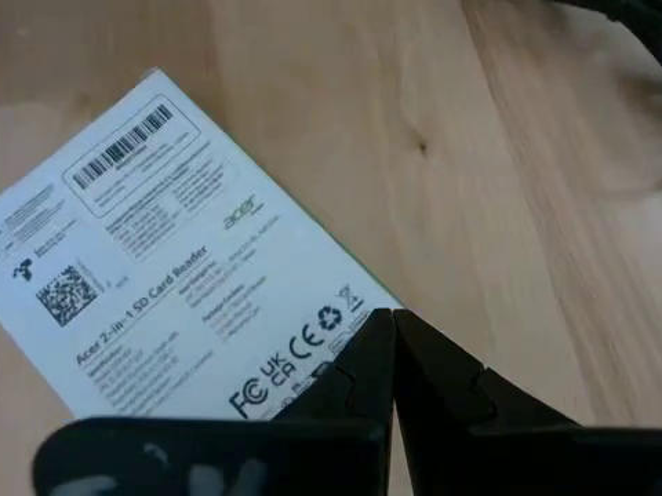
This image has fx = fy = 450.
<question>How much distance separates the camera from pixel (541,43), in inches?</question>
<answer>6.5 in</answer>
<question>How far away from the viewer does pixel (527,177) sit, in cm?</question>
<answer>15.0 cm</answer>
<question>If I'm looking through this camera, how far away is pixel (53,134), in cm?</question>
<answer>15.5 cm</answer>
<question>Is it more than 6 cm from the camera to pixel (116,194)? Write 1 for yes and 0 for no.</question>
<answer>1</answer>
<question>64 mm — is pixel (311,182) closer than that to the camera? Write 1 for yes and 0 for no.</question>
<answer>0</answer>
